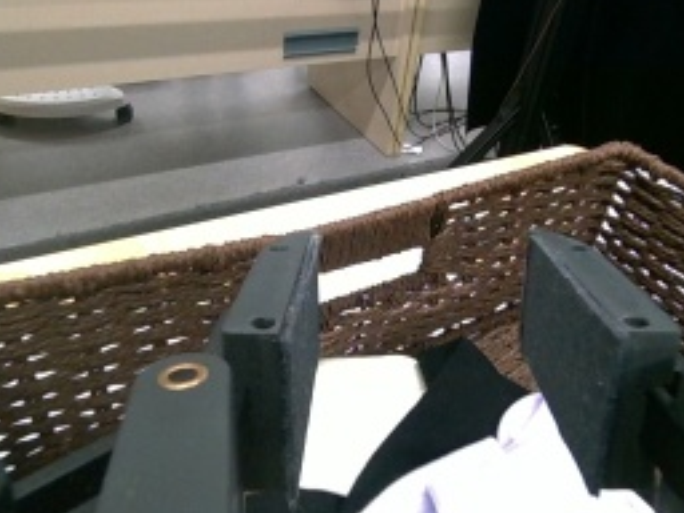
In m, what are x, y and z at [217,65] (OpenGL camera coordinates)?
(-0.313, 0.484, -1.469)

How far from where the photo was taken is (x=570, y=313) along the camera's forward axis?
0.279 feet

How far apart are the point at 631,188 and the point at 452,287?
13.3 cm

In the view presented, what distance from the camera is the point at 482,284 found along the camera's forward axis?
1.171ft

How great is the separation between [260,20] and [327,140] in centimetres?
54.0

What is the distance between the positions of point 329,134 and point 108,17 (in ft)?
2.682

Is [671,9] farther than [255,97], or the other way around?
[255,97]

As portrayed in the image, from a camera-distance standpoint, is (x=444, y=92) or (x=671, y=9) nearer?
(x=671, y=9)

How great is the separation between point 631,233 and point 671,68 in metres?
1.207

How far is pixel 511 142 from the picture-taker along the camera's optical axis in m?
1.591

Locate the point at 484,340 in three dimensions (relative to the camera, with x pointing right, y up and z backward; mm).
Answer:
(93, -54, -374)

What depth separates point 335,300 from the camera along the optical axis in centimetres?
30.4

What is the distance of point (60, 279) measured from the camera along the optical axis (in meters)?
0.227

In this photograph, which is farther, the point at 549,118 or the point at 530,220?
the point at 549,118

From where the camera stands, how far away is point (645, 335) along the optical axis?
7.0 centimetres

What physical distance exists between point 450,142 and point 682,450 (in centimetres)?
194.8

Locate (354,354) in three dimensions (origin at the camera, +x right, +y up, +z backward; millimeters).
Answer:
(7, -55, -331)

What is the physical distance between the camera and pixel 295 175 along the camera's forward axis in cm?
172.4

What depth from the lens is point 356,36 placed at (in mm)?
1585

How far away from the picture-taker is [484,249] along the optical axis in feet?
1.121

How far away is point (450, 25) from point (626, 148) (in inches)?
58.33

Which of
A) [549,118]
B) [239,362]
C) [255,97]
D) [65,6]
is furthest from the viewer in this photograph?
[255,97]

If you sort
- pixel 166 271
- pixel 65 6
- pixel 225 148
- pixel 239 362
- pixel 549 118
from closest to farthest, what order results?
1. pixel 239 362
2. pixel 166 271
3. pixel 65 6
4. pixel 549 118
5. pixel 225 148
